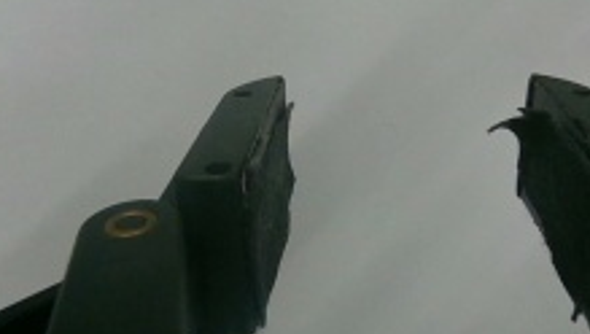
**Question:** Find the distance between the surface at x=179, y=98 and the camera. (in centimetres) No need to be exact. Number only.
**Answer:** 19

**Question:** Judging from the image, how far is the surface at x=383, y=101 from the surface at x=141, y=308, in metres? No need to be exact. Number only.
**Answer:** 0.14

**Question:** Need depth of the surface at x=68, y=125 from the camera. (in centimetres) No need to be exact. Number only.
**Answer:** 19

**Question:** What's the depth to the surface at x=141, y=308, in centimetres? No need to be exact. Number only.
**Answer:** 6

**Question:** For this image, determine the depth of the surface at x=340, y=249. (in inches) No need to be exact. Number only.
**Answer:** 7

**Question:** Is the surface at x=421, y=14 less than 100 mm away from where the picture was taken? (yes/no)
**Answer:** No.

